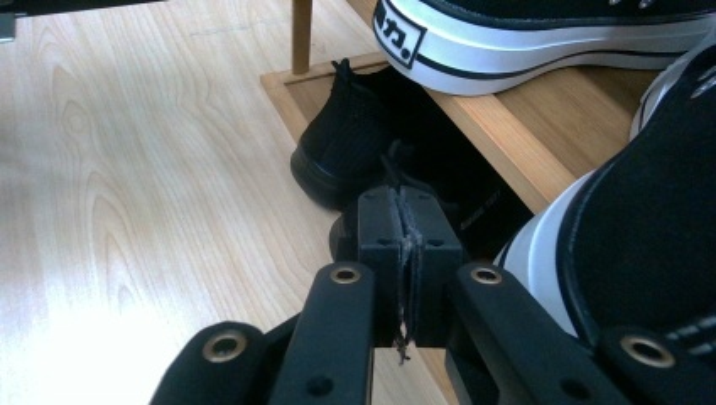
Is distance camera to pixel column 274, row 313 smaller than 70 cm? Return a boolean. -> True
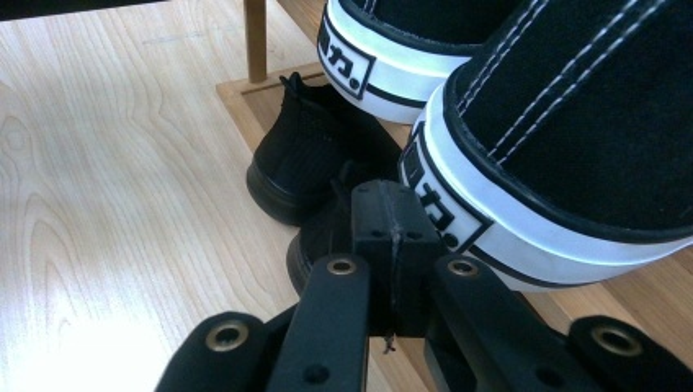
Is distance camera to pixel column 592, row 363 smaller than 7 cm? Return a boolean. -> True
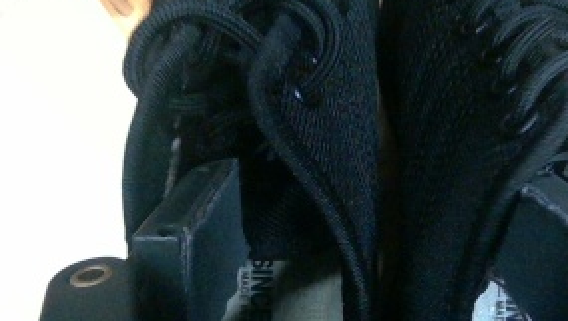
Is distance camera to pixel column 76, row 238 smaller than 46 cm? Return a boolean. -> True
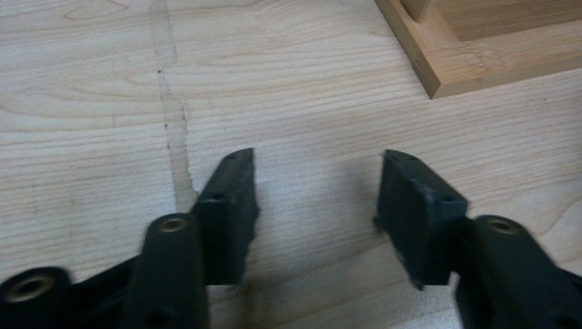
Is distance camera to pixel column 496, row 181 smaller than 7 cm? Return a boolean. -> False
